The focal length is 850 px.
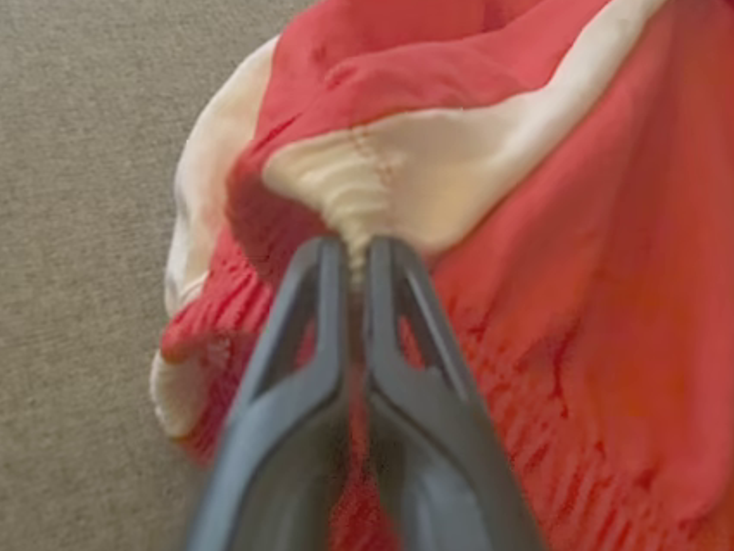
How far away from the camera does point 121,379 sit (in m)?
0.164

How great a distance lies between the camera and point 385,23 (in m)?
0.200

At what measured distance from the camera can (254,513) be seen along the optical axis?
0.069 meters

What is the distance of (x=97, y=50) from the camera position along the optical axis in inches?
8.28

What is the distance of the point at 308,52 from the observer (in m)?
0.183

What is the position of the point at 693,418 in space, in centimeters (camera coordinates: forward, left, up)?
(13.9, -5.1, -2.2)

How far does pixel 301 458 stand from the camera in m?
0.074

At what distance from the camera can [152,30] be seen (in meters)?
0.220

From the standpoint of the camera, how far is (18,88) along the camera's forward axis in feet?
0.646

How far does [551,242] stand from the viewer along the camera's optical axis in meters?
0.137
